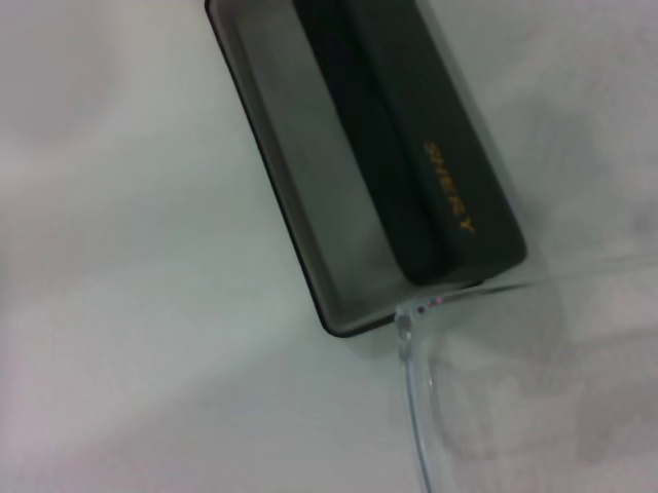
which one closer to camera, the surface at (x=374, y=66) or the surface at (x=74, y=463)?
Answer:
The surface at (x=374, y=66).
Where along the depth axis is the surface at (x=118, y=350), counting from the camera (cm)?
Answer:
Approx. 26.2 centimeters.
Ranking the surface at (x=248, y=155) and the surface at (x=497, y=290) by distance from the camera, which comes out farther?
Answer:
The surface at (x=248, y=155).
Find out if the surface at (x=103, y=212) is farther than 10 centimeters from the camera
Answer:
Yes.
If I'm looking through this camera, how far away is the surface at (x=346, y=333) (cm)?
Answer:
Approx. 24.3 centimeters.
